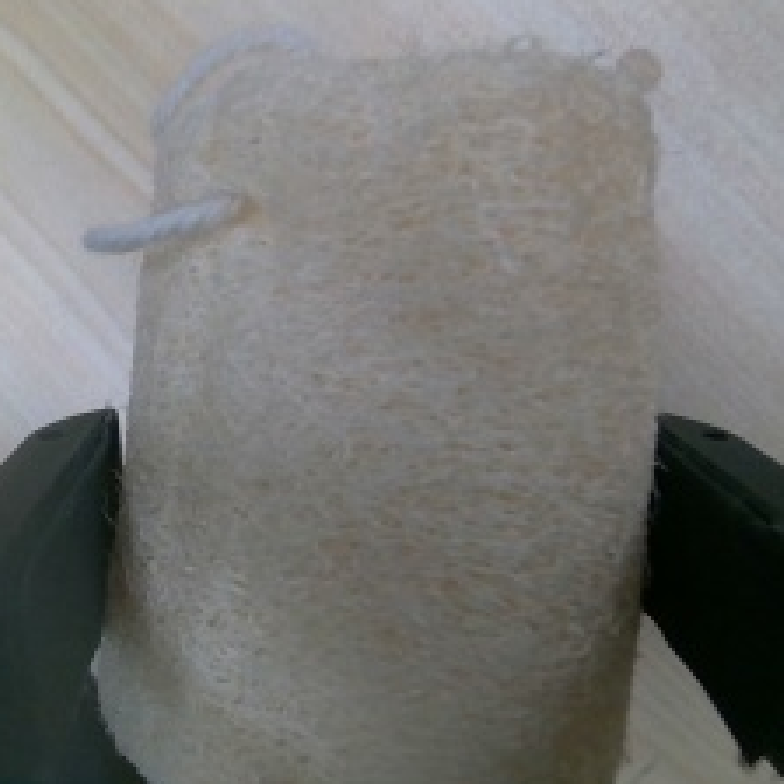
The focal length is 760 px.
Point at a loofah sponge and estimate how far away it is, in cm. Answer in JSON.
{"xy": [386, 449], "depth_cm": 6.0}
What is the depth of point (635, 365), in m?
0.063
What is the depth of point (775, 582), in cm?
6.8
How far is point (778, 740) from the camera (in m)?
0.069
